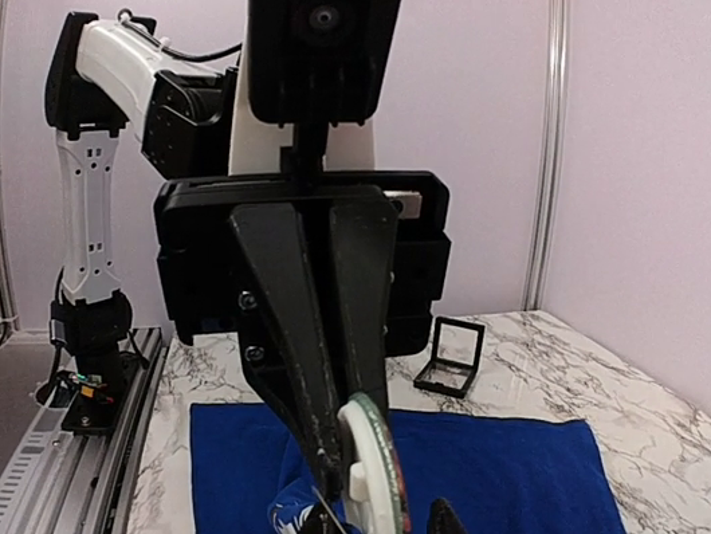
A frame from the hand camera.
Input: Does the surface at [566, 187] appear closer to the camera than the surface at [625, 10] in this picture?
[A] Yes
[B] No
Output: [B] No
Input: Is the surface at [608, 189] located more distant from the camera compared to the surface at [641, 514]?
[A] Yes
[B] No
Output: [A] Yes
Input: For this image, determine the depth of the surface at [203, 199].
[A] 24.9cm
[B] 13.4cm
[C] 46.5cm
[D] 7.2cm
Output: [B] 13.4cm
